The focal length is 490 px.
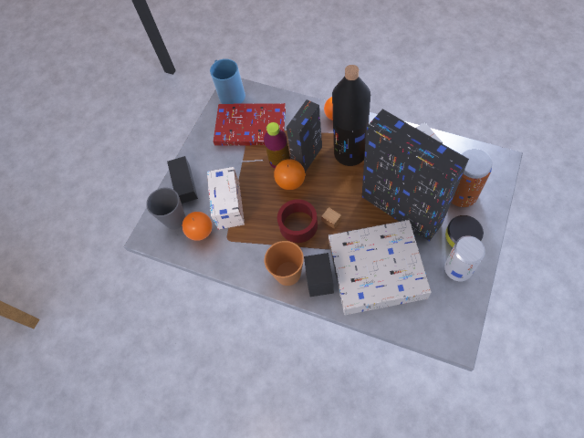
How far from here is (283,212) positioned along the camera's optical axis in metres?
1.211

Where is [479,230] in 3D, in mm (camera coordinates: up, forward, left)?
(-27, 1150, -447)

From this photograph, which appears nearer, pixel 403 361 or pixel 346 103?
pixel 346 103

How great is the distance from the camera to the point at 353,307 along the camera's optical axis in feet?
3.554

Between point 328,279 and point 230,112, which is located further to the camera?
point 230,112

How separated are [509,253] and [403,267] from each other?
1.248 meters

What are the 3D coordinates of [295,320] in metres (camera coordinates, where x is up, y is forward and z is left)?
(-0.432, 2.097, -0.014)

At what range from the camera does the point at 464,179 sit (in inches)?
43.71

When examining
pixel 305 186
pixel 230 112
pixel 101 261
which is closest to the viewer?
pixel 305 186

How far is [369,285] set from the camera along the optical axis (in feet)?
3.610

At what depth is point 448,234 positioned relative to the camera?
1.158m

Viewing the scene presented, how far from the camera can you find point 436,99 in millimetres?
2547

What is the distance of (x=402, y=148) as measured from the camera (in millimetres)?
962

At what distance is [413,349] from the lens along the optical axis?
1082mm

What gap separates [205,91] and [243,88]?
137.1 centimetres

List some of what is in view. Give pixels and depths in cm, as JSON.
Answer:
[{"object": "box", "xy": [224, 198], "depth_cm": 120.6}, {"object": "can", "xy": [463, 228], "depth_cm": 115.6}, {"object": "mug", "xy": [230, 86], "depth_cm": 135.7}]

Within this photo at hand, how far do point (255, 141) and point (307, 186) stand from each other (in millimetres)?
194

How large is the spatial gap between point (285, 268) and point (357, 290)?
0.625ft
